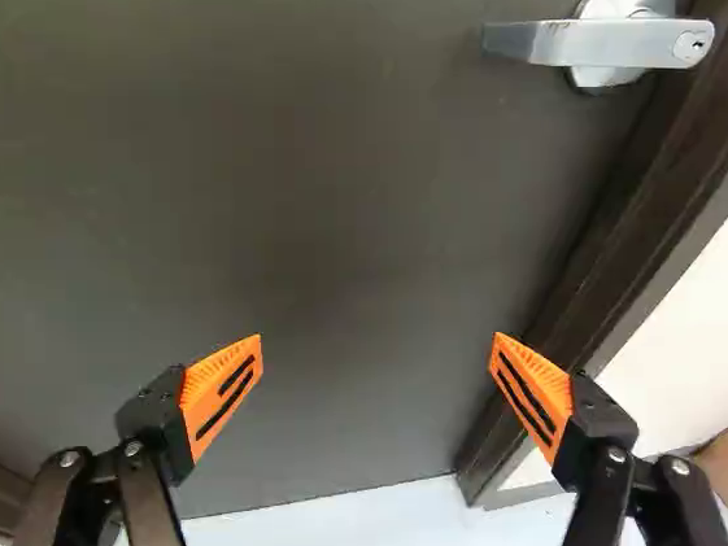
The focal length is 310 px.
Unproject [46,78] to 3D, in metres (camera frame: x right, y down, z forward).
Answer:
(-0.214, -0.131, 0.202)

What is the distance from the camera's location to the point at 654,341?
1.452 ft

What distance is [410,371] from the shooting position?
498mm

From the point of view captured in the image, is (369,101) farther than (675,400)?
No

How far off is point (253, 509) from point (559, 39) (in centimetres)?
104.3

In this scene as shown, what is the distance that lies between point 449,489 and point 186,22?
104.1cm

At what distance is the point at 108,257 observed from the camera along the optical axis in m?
0.29

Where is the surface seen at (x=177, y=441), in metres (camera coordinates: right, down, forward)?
(-0.069, 0.063, 0.115)

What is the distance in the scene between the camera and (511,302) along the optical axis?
0.43 metres

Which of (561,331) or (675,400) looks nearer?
(561,331)

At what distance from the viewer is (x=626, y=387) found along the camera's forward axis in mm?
528

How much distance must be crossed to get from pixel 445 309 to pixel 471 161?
0.20 m

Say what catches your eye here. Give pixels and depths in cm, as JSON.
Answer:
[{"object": "silver lever handle", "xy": [576, 42], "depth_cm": 17.9}, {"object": "keyhole", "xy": [694, 44], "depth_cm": 18.5}, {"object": "dark door", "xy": [319, 206], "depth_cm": 29.3}]

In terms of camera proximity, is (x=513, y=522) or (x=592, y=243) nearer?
(x=592, y=243)

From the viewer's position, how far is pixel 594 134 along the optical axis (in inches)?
11.37

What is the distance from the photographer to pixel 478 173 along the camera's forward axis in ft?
0.97

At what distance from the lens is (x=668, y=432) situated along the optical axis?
2.353 feet

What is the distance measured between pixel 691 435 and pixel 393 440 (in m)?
0.79
